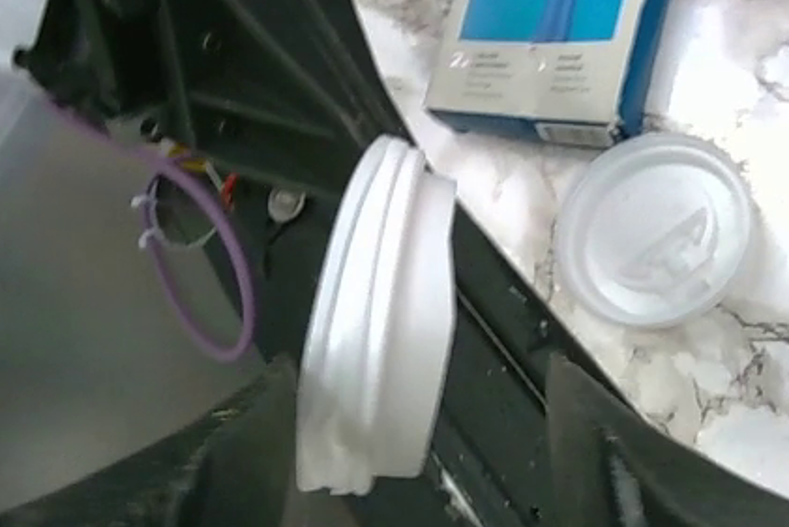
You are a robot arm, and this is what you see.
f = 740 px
Operator: Sharing only one half of the picture, right or left, which half would mostly show the lid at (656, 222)?
Robot: right
Operator: Is the gripper's horizontal pixel coordinate larger or smaller than the lid's, when x is measured from the right edge of the camera image?
Robot: larger
